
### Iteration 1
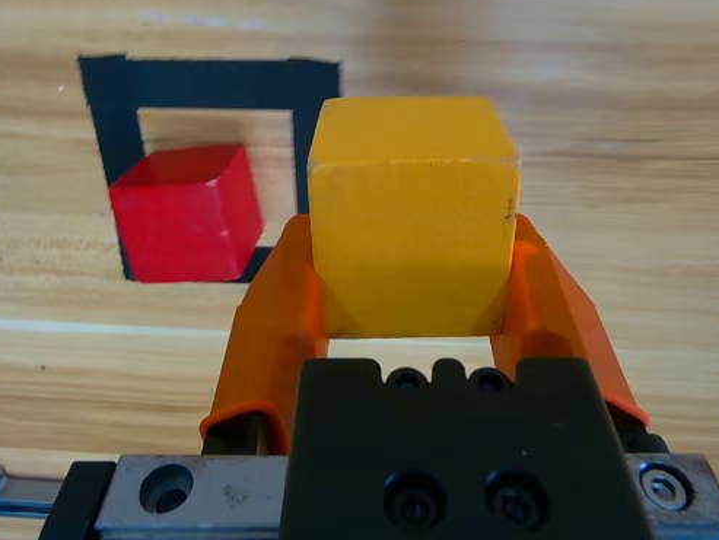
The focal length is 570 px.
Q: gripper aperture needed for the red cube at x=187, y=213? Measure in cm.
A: 5.4cm

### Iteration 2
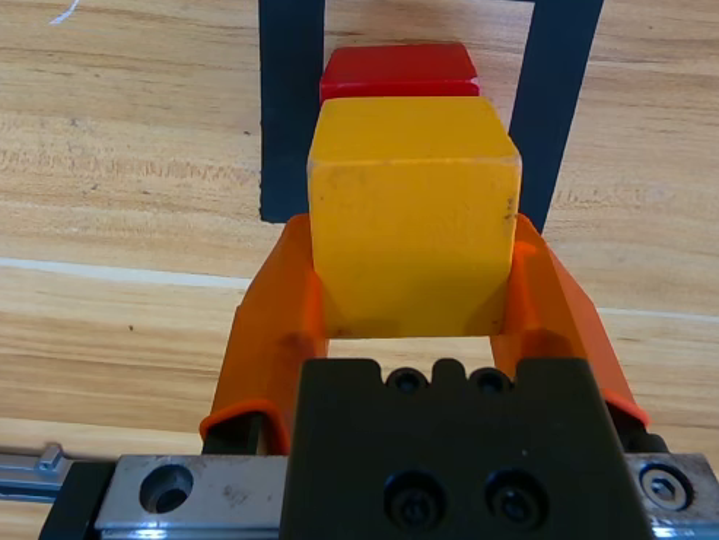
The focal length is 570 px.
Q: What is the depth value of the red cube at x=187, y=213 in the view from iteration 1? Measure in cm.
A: 20.0cm
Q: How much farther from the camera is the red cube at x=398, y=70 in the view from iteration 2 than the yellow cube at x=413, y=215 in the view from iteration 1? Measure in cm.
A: 4.0cm
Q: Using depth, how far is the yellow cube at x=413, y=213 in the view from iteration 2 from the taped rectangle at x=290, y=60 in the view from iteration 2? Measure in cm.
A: 9.2cm
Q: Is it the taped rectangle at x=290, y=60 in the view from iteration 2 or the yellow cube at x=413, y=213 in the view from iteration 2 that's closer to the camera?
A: The yellow cube
